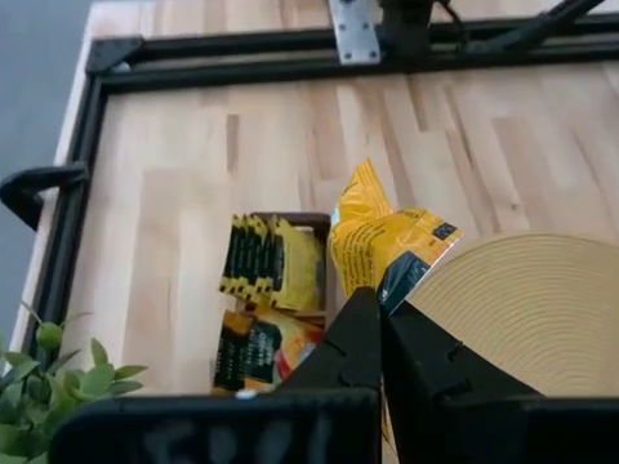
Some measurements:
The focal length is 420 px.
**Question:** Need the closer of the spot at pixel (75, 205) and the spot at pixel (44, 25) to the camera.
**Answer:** the spot at pixel (75, 205)

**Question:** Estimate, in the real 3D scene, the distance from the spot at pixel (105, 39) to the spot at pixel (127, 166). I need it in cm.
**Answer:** around 18.6 cm

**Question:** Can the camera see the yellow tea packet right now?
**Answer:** yes

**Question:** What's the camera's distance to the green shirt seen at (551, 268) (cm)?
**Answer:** not in view

